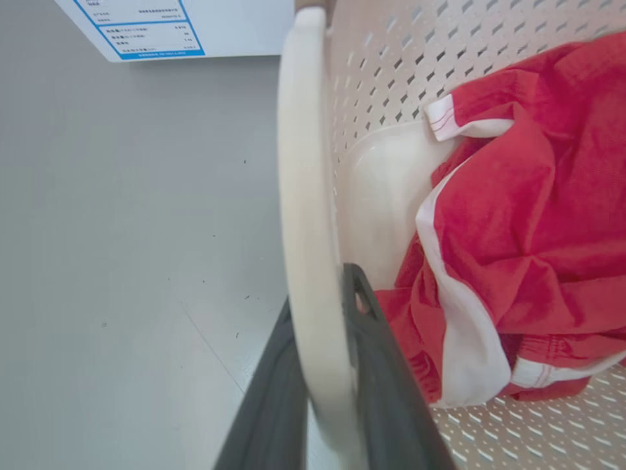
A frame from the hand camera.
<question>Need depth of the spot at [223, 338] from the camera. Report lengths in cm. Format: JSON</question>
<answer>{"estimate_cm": 28.7}</answer>
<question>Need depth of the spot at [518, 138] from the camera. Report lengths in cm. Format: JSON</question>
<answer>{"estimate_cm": 16.0}</answer>
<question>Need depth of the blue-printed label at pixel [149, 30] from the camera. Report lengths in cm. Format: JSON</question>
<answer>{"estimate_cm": 24.6}</answer>
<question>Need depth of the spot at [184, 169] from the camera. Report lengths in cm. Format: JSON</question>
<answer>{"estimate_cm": 30.9}</answer>
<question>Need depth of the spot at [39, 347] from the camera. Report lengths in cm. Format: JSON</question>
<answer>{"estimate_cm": 30.0}</answer>
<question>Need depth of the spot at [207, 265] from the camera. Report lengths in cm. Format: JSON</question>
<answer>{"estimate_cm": 29.8}</answer>
